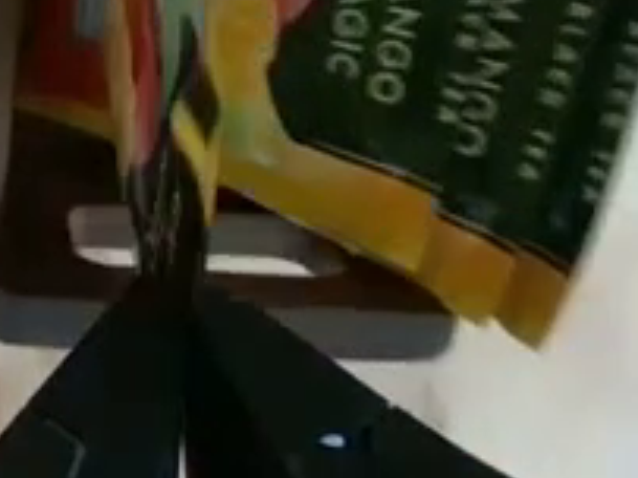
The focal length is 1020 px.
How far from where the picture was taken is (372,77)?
143 mm

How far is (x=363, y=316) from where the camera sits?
5.80 inches

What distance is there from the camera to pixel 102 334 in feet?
0.292

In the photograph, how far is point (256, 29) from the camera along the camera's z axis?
0.476 ft

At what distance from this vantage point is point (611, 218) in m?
0.238

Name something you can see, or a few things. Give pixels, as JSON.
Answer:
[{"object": "box", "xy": [11, 180]}]

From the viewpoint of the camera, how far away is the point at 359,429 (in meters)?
0.076

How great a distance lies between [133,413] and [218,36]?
81 mm

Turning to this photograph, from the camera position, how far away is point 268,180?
5.94 inches

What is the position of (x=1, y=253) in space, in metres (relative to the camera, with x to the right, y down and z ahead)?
(-0.044, 0.002, 0.139)

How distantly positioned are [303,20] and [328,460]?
0.280ft

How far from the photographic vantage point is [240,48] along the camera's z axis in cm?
14.6

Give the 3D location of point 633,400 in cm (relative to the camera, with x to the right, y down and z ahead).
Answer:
(7.1, 3.7, 26.3)

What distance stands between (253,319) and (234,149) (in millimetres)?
59
